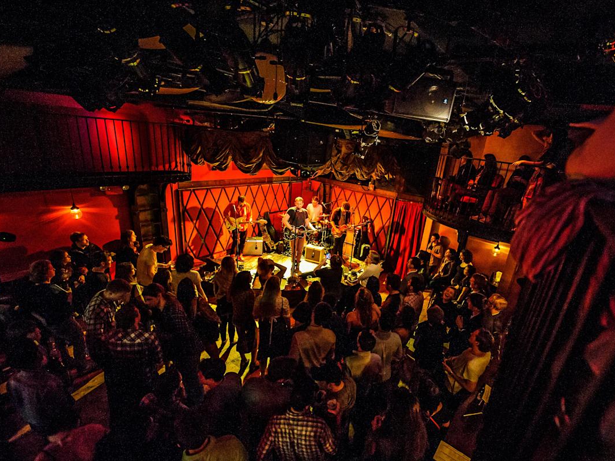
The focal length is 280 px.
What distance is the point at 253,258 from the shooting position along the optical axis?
9684 millimetres

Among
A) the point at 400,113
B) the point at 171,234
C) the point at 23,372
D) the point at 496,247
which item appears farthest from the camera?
the point at 171,234

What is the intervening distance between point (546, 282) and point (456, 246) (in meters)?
9.13

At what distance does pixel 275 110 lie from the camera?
6.11 meters

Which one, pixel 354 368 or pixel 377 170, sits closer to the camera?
pixel 354 368

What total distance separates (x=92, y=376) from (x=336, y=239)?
720 centimetres

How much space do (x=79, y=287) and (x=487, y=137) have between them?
9890 millimetres

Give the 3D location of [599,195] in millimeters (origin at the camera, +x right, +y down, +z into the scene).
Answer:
(790, -96, 725)

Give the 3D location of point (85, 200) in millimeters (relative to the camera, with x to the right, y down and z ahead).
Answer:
(-5084, -680, 6458)

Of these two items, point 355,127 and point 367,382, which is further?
point 355,127

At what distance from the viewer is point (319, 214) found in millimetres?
9063

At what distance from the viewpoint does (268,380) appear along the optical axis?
266cm

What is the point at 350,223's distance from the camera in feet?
34.6

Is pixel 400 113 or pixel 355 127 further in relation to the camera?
pixel 355 127

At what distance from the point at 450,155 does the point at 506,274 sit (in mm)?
3306

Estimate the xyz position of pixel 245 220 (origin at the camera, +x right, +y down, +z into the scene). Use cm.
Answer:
(-204, -34, 925)

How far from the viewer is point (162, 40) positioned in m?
2.74

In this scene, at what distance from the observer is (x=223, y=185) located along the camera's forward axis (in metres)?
9.11

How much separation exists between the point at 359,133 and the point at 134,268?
4948 millimetres

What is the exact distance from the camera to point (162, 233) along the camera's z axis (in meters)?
7.87

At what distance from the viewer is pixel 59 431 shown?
7.81 feet

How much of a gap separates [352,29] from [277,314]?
3.50 metres

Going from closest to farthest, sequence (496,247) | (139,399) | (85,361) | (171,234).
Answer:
(139,399) → (85,361) → (496,247) → (171,234)
